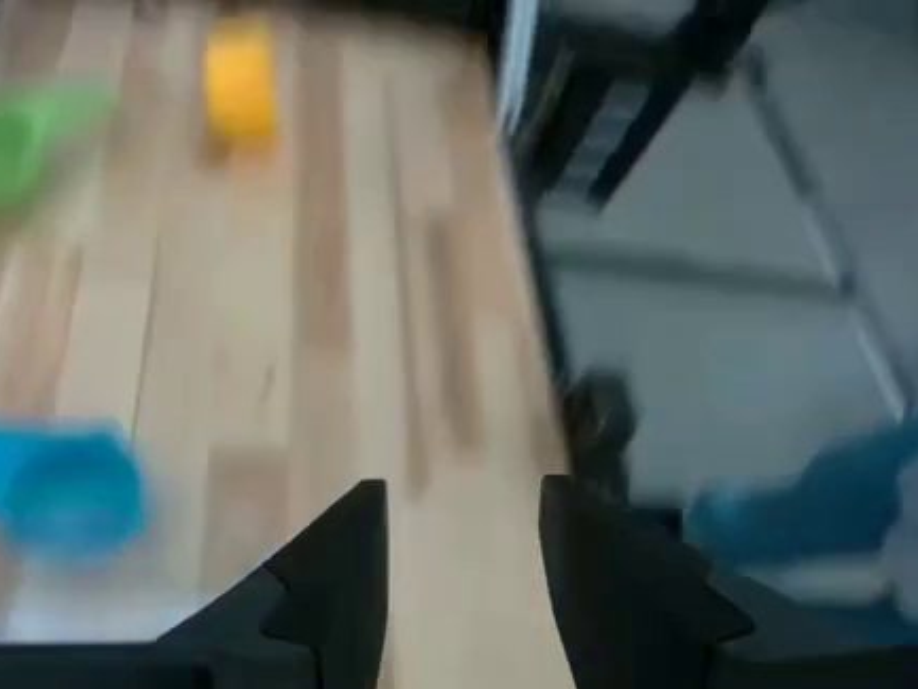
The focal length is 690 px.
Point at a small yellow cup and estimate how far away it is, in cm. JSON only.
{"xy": [240, 81], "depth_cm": 48.9}
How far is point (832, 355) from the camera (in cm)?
187.0
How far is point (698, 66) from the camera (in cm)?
72.6
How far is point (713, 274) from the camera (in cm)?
191.3
